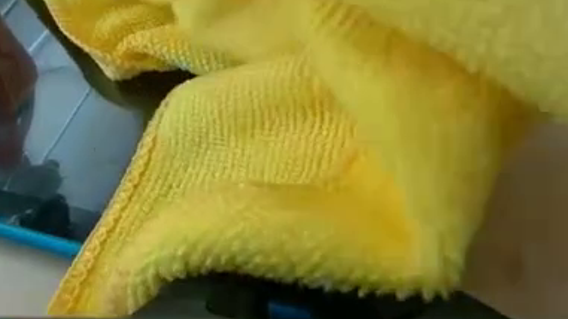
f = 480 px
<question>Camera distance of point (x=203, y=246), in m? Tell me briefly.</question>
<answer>Point (x=203, y=246) lies at roughly 0.075 metres from the camera.</answer>
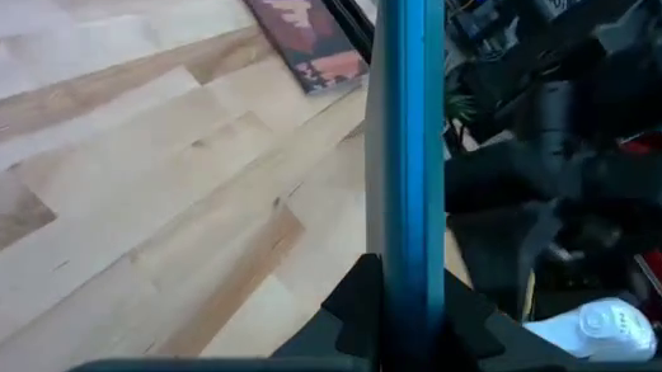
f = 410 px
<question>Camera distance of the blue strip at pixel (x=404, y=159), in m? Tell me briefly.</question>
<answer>The blue strip at pixel (x=404, y=159) lies at roughly 0.072 metres from the camera.</answer>
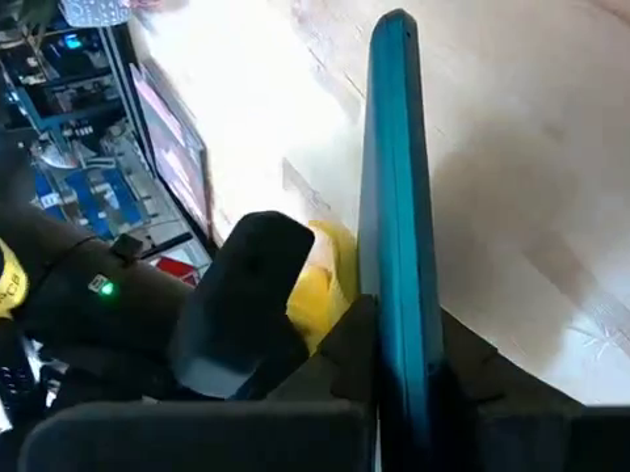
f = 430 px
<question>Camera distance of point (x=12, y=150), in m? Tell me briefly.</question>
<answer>Point (x=12, y=150) lies at roughly 0.225 metres from the camera.</answer>
